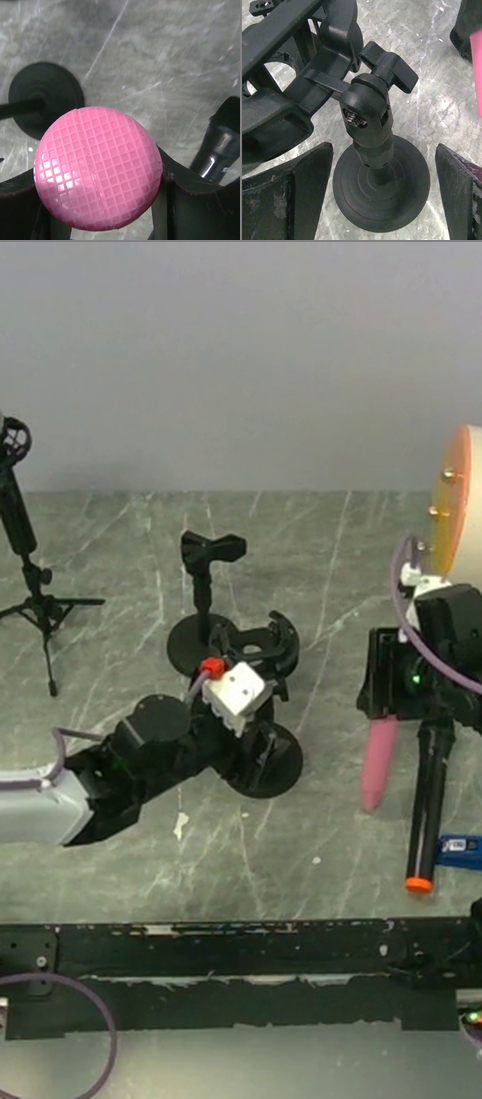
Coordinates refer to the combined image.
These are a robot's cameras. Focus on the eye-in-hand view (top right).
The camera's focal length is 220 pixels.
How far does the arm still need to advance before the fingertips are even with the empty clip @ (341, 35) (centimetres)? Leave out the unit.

0.6

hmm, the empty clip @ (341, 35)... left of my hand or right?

left

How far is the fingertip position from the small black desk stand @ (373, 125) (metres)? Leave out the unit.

0.062

